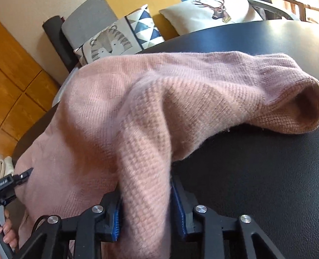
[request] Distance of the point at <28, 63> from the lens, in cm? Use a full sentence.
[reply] The distance from the camera to the point at <28, 63> is 87.3 centimeters.
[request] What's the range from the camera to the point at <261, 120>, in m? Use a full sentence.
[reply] Seen from the camera, the point at <261, 120> lies at a depth of 0.136 meters.
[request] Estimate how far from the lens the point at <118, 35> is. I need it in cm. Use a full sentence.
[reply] The camera is separated from the point at <118, 35> by 66.3 centimeters.
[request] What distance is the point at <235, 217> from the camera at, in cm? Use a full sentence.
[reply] Seen from the camera, the point at <235, 217> lies at a depth of 10.7 centimeters.
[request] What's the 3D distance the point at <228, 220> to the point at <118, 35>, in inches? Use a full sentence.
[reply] Taking depth into account, the point at <228, 220> and the point at <118, 35> are 33.3 inches apart.
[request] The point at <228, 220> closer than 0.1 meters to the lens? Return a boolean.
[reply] True
